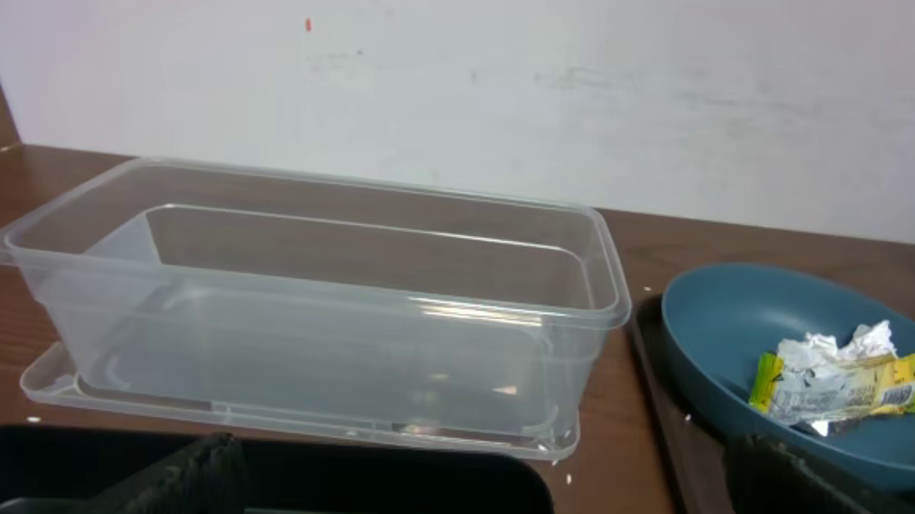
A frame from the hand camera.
Please say whether the bowl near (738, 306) lies to the right of the robot's hand.
[A] No
[B] Yes
-> B
By how much should the gripper move forward to bring its tips level with the bowl?
[A] 54 cm
[B] 30 cm
[C] 99 cm
-> B
